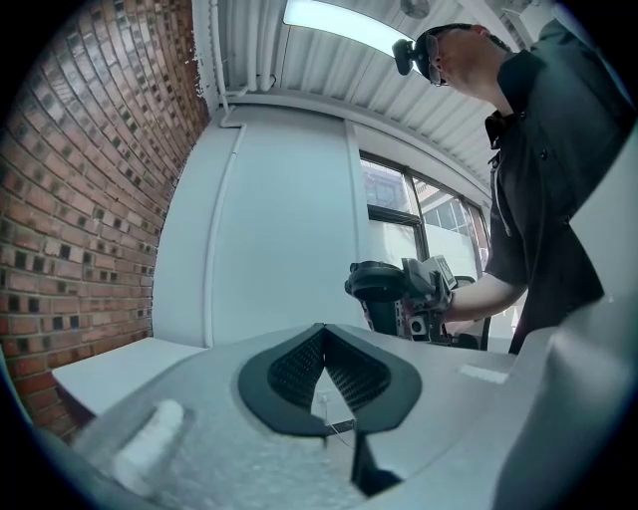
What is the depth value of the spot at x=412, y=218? 150.6 cm.
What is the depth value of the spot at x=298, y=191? 94.7 cm.
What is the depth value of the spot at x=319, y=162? 104.3 cm.
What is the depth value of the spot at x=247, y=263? 77.9 cm.
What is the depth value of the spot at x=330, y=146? 111.2 cm.
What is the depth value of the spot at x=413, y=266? 16.4 cm.
